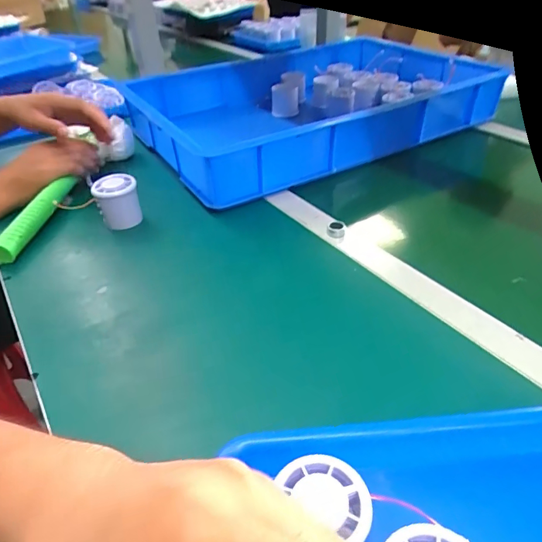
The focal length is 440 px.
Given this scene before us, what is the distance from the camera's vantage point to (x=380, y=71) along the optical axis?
797 mm

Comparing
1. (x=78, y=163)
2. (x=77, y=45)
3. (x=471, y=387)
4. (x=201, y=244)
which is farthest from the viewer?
(x=77, y=45)

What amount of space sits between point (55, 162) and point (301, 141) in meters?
0.376

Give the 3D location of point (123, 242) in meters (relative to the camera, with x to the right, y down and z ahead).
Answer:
(-0.198, -0.038, 0.586)

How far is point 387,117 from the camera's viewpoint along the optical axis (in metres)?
0.642

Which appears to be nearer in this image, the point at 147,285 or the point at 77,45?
the point at 147,285

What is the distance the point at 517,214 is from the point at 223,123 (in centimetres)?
93.5

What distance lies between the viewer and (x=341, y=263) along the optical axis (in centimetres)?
48.9

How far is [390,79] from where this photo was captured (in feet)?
2.609

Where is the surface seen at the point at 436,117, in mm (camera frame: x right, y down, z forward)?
(264, -244, 694)

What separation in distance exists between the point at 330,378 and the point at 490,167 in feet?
3.375

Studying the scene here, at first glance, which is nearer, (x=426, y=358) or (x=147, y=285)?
(x=426, y=358)

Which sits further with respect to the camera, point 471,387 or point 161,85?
point 161,85

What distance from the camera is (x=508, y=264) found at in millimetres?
1391

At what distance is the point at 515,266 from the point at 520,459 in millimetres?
1241

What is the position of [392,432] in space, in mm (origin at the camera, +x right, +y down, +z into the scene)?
(85, 114, 306)

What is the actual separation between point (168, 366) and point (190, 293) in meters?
0.089

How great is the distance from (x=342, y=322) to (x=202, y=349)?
0.143 metres

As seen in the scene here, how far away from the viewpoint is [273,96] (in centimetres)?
83.3

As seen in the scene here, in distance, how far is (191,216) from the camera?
61.2 centimetres

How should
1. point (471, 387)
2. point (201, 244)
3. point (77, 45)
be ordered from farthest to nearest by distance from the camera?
point (77, 45) > point (201, 244) > point (471, 387)

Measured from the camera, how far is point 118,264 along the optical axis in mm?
541

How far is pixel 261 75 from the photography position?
0.829 m
